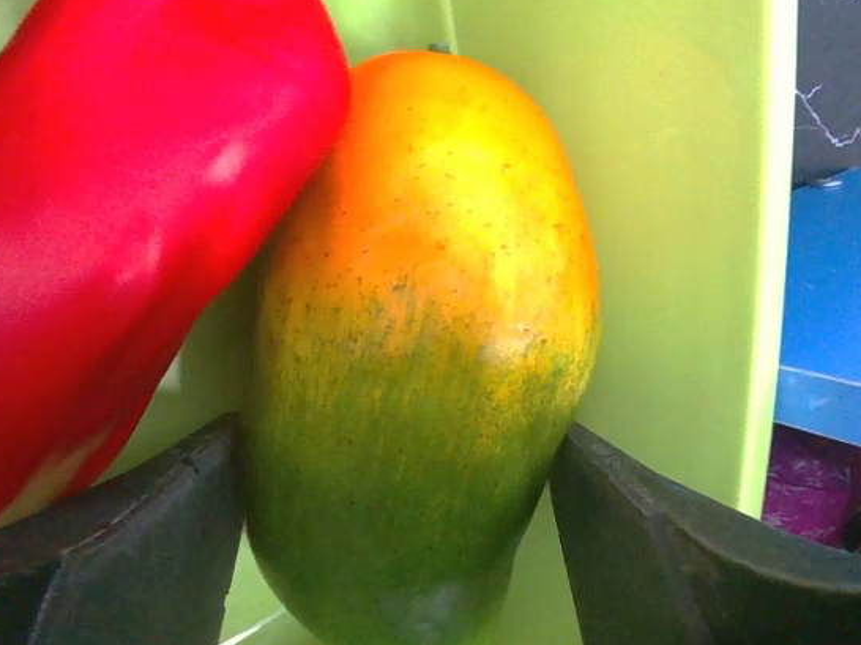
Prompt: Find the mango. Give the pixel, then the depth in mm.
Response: 421,361, 107mm

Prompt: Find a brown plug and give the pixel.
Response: Brown plug not visible

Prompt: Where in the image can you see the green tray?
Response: 682,204

